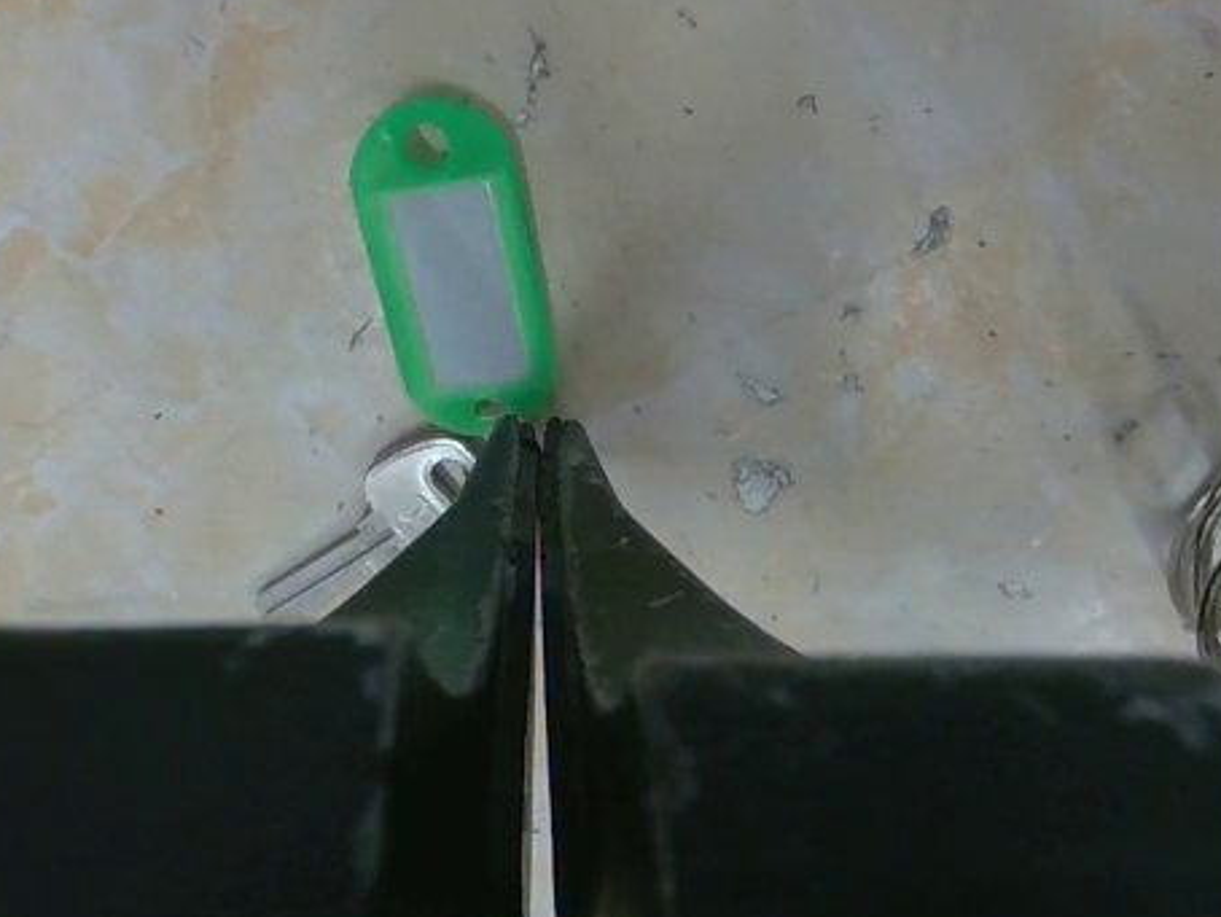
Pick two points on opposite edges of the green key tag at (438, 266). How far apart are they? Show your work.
Actual span ≈ 2.4 cm
Opposite edges: (377, 282), (536, 243)
Span in pixels = sqrt((536 - 377)^2 + (282 - 243)^2) = 164 px
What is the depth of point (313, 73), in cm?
13.9
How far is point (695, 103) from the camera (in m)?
0.131
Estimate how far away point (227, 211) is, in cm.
15.0
